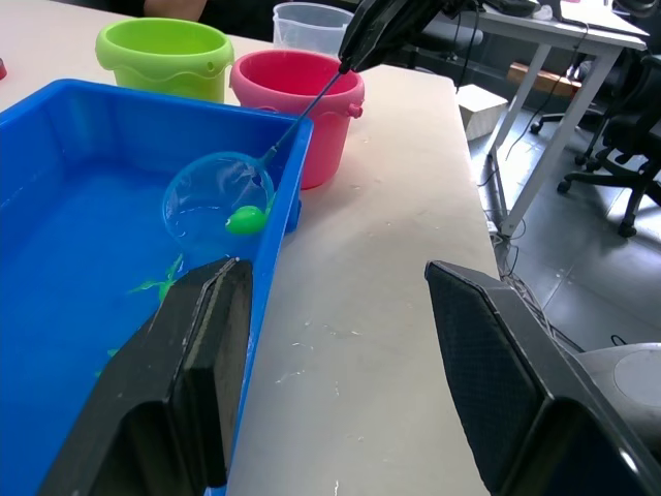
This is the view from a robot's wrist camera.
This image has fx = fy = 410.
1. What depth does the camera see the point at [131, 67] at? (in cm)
The point at [131, 67] sits about 30.4 centimetres away.
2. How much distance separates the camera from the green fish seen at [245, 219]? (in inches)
Looks like 9.7 inches.
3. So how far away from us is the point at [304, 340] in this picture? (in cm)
Looks like 22.0 centimetres.
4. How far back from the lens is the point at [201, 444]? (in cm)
The camera is 6.0 centimetres from the point at [201, 444].
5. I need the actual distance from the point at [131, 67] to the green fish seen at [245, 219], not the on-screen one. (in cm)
Looks like 16.6 centimetres.
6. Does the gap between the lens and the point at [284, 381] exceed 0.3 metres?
No
